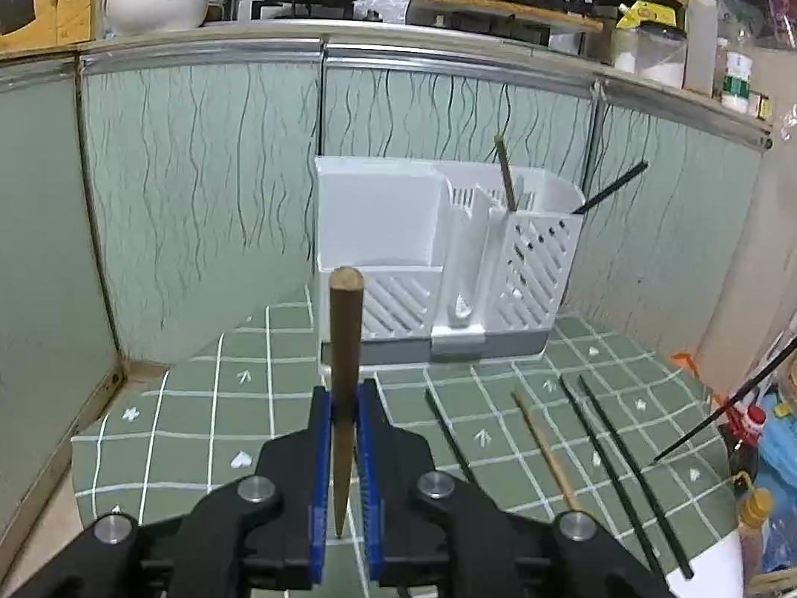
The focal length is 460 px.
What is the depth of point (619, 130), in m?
0.619
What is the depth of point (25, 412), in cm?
62.4
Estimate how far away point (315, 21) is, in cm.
64.5
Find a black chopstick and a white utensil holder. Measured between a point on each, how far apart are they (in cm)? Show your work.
Black chopstick: at (659, 513), depth ~ 26.9 cm
White utensil holder: at (465, 276), depth ~ 39.1 cm
Difference across the image ~ 24.4 cm
Depth difference = 39.1 - 26.9 = 12.2 cm
Distance = sqrt(difference across the image**2 + depth difference**2) = sqrt(24.4**2 + 12.2**2) = 27.3 cm
